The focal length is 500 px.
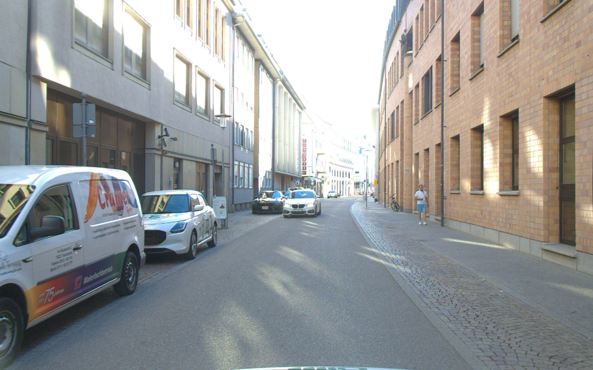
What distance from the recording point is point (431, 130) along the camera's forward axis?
79.5 ft

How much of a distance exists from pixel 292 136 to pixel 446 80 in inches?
1641

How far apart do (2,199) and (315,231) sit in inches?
456

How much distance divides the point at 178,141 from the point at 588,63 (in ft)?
52.6

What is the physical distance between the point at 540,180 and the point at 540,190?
211mm

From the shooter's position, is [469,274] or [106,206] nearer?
[106,206]

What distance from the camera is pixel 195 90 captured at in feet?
78.6

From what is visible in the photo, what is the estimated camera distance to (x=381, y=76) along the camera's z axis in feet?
167

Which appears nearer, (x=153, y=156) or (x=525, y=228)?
(x=525, y=228)

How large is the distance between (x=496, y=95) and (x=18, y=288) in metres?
13.5

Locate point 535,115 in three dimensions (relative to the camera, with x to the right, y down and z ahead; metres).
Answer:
(5.55, -1.51, 11.83)

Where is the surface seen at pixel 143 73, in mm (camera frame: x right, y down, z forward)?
(-5769, -3776, 18177)

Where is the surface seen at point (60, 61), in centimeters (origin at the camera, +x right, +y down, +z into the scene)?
(-586, -278, 1211)

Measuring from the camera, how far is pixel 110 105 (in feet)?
50.2

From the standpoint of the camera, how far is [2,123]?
397 inches

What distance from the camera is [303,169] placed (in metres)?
80.0

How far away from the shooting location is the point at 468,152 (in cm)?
1767

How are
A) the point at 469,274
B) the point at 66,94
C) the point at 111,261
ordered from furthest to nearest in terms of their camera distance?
the point at 66,94, the point at 469,274, the point at 111,261

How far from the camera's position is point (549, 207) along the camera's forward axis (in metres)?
11.3

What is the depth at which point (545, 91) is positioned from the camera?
11.3 m

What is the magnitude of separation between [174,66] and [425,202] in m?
12.3

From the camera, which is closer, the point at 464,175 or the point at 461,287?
the point at 461,287

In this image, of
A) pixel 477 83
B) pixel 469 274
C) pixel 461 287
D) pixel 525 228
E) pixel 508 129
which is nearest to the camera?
pixel 461 287
